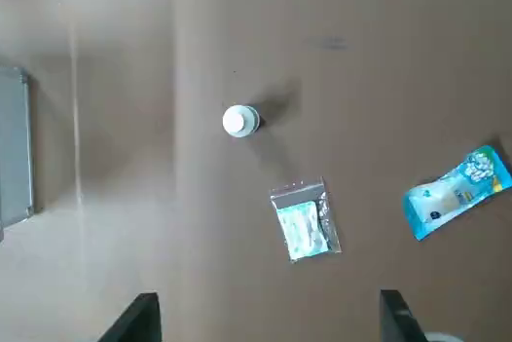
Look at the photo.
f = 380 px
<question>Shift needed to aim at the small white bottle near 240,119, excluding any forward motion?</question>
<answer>6.3 cm left; 7.1 cm up</answer>
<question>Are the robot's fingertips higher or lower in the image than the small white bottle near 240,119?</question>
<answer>Lower</answer>
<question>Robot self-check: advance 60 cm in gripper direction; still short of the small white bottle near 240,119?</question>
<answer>No</answer>
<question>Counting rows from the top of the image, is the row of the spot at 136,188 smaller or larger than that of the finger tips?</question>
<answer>Smaller</answer>
